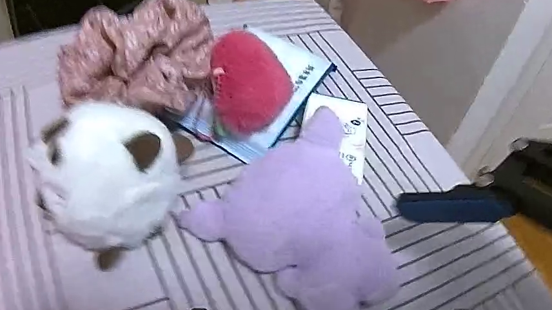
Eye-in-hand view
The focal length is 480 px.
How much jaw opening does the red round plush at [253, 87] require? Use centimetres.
That'd be about 5 centimeters.

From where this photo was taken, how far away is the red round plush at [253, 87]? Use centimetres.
I'd say 27 centimeters.

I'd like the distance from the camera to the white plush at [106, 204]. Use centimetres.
About 20 centimeters from the camera.

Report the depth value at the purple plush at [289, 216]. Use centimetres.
24 centimeters, roughly.

